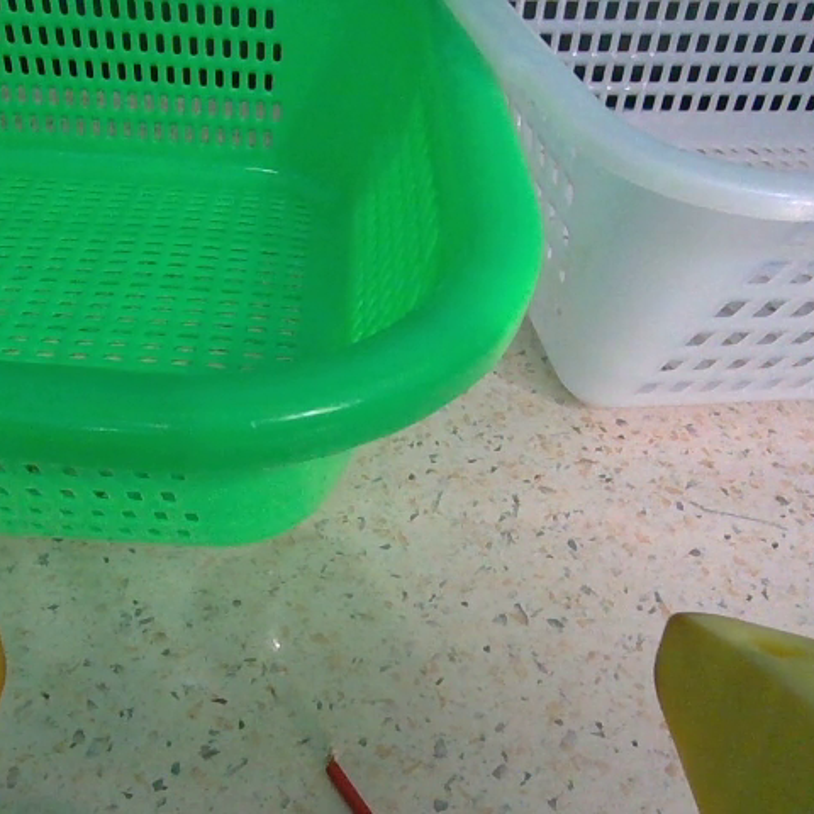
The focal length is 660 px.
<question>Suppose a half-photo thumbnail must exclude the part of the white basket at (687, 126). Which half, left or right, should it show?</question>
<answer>left</answer>
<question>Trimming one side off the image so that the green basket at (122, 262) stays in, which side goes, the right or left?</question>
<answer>right</answer>
